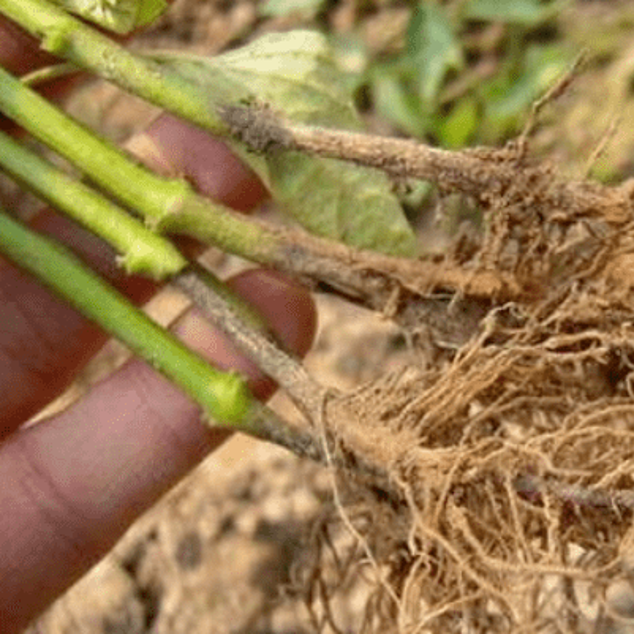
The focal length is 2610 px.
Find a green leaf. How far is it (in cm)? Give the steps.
Location: (312, 103)
Edge pixels: (245, 46), (388, 252)
Span in pixels = √((388 - 245)² + (252 - 46)²) = 251 px
Actual span ≈ 4.1 cm
Distance from the camera = focal length · actual span / span in pixels = 2610 · 4.1 / 251 = 42.6 cm
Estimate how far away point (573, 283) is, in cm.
41.9
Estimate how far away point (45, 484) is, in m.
0.442
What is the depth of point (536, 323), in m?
0.414
